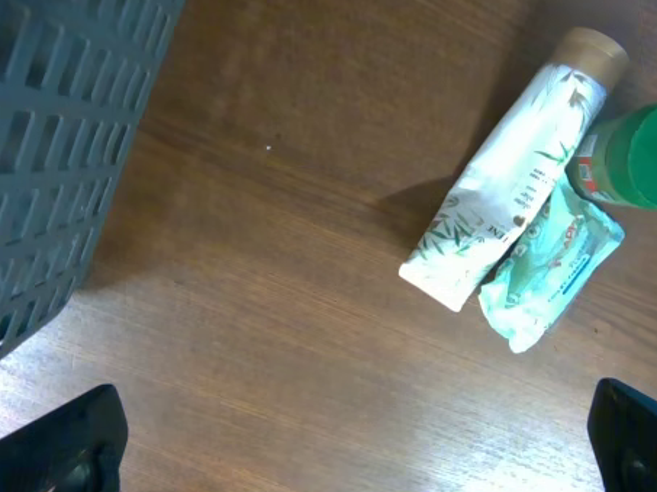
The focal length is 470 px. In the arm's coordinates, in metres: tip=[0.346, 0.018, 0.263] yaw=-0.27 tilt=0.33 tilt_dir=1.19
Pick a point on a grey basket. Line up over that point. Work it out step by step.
Grey basket: at (29, 54)
Going straight down, the gripper lands at: (346, 241)
Gap right in the picture ~ -0.122 m
Gap up in the picture ~ 0.093 m
Picture right, in the arm's axes = (cos(yaw), sin(yaw)) = (cos(-0.27), sin(-0.27)) = (0.964, -0.267)
Picture up, in the arm's axes = (-sin(yaw), cos(yaw)) = (0.267, 0.964)
Move = gap right * picture right + gap up * picture up = -0.122 * (0.964, -0.267) + 0.093 * (0.267, 0.964) = (-0.093, 0.122) m
Target = tip + move = (0.346, 0.018) + (-0.093, 0.122) = (0.253, 0.140) m
Distance to move = sqrt((-0.093)**2 + 0.122**2) = 0.153 m
Already lined up (within 0.02 m)? 0.153 >= 0.02, so no
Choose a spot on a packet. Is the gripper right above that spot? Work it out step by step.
Packet: at (573, 235)
Going straight down, the gripper lands at: (346, 241)
Gap right in the picture ~ 0.156 m
Gap up in the picture ~ 0.010 m
Picture right, in the arm's axes = (cos(yaw), sin(yaw)) = (cos(-0.27), sin(-0.27)) = (0.964, -0.267)
Picture up, in the arm's axes = (-sin(yaw), cos(yaw)) = (0.267, 0.964)
Move = gap right * picture right + gap up * picture up = 0.156 * (0.964, -0.267) + 0.010 * (0.267, 0.964) = (0.153, -0.032) m
Target = tip + move = (0.346, 0.018) + (0.153, -0.032) = (0.499, -0.014) m
Distance to move = sqrt(0.153**2 + (-0.032)**2) = 0.156 m
Lined up (within 0.02 m)? 0.156 >= 0.02, so no
